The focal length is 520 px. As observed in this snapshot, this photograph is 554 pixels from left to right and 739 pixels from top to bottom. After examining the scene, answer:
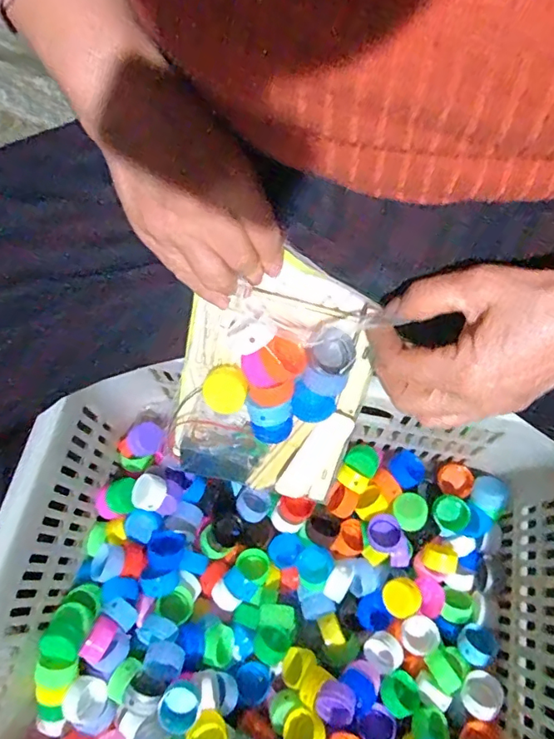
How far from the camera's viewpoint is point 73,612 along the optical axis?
0.43 metres

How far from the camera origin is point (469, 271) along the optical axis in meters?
0.28

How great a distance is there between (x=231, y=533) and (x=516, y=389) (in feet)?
1.05

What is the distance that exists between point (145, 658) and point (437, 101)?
44.6 centimetres

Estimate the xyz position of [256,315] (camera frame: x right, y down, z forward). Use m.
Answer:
(-0.014, -0.038, 0.364)

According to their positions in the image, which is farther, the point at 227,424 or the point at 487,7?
the point at 227,424

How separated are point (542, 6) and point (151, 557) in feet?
1.50

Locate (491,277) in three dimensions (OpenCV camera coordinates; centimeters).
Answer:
(11.2, -4.8, 27.0)

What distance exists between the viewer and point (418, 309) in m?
0.29

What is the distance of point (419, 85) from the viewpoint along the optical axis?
18.5 centimetres

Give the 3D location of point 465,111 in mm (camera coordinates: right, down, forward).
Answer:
(69, -94, 190)

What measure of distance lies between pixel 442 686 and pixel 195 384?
0.33m

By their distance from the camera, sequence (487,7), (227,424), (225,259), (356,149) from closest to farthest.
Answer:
(487,7) → (356,149) → (225,259) → (227,424)

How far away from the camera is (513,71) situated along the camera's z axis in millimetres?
173

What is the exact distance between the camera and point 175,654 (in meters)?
0.43

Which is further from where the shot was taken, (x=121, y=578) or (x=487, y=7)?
(x=121, y=578)

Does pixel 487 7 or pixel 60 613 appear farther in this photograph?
pixel 60 613

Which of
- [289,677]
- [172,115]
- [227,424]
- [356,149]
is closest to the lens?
[356,149]

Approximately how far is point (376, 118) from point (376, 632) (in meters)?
0.44

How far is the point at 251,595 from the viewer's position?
1.577ft

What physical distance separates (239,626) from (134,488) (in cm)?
15.8

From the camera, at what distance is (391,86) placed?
0.620 ft

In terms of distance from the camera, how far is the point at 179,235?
281mm
